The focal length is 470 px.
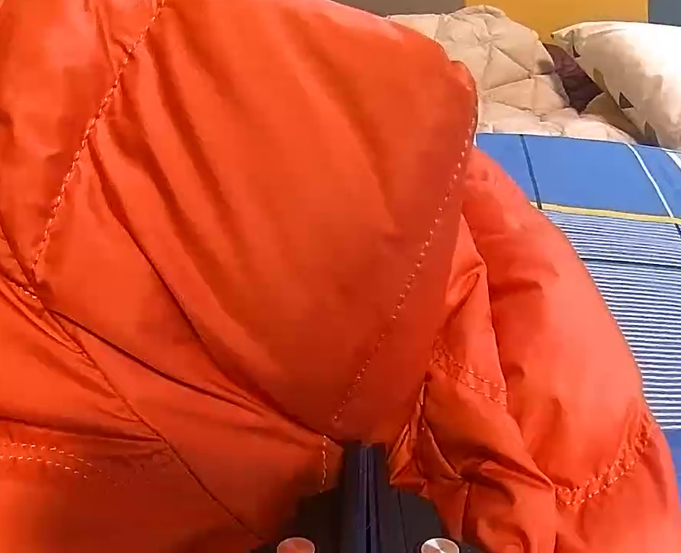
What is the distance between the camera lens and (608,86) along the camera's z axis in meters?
0.561

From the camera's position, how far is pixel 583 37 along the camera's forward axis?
0.577 m

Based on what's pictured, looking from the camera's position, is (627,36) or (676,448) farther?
(627,36)

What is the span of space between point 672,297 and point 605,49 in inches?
20.75

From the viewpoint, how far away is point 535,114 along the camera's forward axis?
0.652 meters

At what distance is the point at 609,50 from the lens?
1.763ft

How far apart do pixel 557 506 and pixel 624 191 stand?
25.3cm

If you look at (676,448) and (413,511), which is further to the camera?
(676,448)

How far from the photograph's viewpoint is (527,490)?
10.0 cm

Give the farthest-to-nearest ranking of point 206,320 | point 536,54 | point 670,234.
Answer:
point 536,54 > point 670,234 > point 206,320

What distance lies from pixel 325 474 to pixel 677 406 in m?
0.159

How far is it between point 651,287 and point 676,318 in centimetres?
2.3

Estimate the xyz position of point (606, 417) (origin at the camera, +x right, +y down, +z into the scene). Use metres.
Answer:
(0.076, 0.038, 0.113)

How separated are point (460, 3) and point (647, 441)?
0.900 m

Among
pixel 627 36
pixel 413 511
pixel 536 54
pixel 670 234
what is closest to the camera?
pixel 413 511

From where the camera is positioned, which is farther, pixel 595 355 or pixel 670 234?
pixel 670 234

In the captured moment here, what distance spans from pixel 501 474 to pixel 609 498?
0.117ft

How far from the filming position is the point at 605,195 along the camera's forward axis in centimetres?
27.5

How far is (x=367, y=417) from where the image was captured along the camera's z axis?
0.116m

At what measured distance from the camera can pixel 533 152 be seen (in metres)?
0.325

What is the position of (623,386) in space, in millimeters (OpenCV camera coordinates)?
(85, 31, 120)

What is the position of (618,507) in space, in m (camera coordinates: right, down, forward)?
(0.076, 0.061, 0.099)

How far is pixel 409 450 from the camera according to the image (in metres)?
0.117
